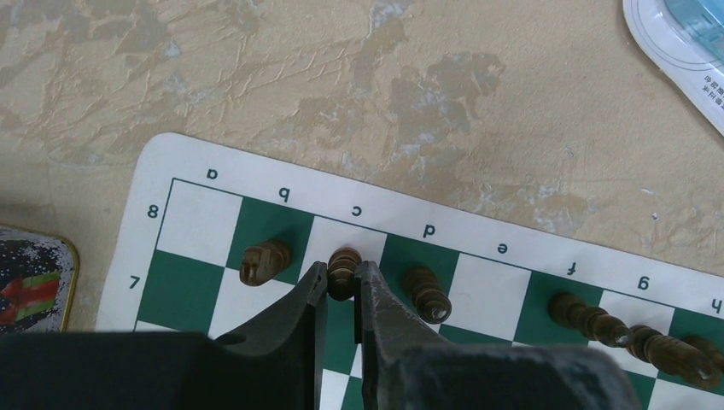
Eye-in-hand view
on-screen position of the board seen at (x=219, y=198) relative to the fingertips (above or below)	above
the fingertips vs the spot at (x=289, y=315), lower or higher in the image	higher
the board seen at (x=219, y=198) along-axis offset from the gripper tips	0.05m
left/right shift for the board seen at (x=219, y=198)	0.07m left
